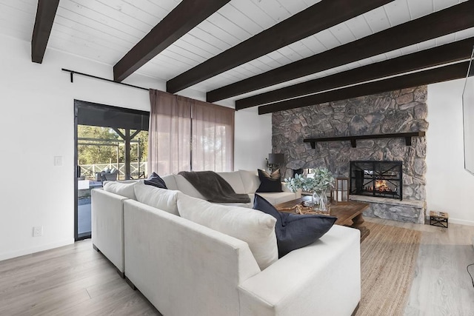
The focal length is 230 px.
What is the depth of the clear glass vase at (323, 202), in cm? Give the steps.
Opposite edges: (324, 190), (323, 212)
Actual span ≈ 25.3 cm
Span in the image = √((324 − 323)² + (212 − 190)²) = 22 px
Depth = focal length × actual span / span in the image = 230 × 25.3 / 22 = 264.5 cm
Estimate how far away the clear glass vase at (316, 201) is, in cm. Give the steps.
Opposite edges: (315, 191), (315, 210)
Actual span ≈ 22.5 cm
Span in the image = 210 − 191 = 19 px
Depth = focal length × actual span / span in the image = 230 × 22.5 / 19 = 272.4 cm
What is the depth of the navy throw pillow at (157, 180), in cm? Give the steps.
Opposite edges: (143, 182), (167, 188)
Actual span ≈ 30.2 cm
Span in the image = √((167 − 143)² + (188 − 182)²) = 25 px
Depth = focal length × actual span / span in the image = 230 × 30.2 / 25 = 277.8 cm
